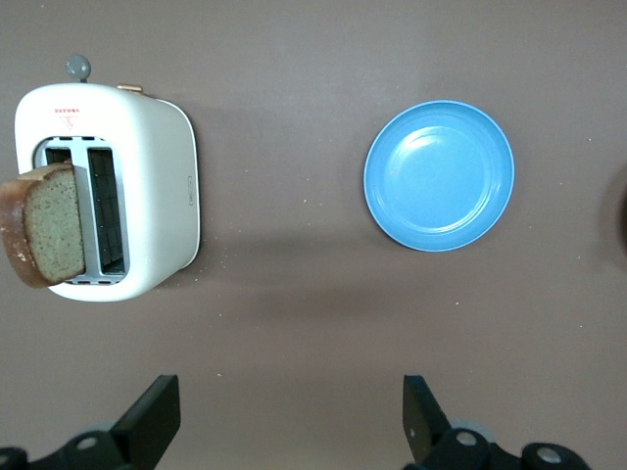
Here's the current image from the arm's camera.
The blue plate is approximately 20 centimetres in width.
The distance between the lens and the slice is 33 centimetres.
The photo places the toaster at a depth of 37 centimetres.
